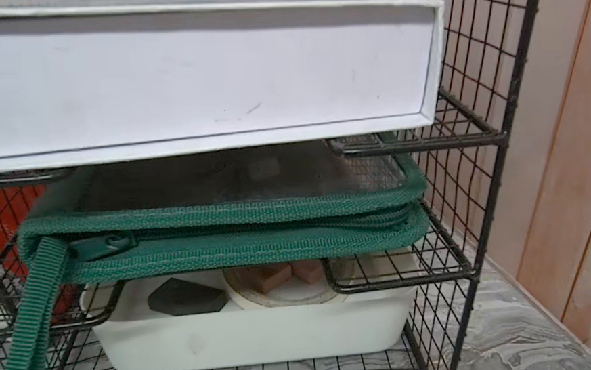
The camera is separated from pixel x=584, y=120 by 319mm.
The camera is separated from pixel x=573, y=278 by 339mm.
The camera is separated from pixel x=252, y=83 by 162mm.
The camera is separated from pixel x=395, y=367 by 263mm.
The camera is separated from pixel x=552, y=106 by 345mm.
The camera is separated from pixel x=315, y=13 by 157mm.
